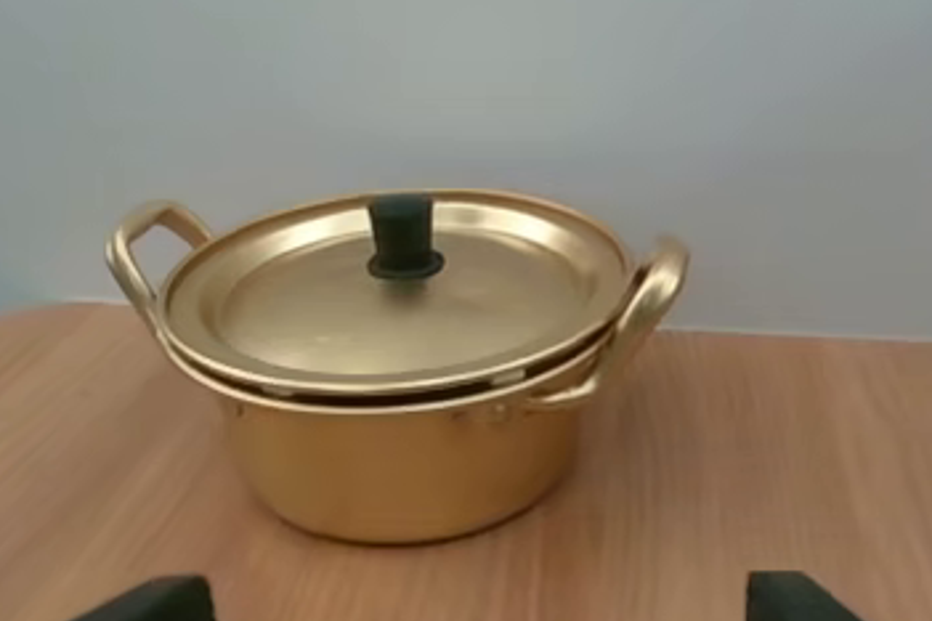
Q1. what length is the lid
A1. 15.9 cm

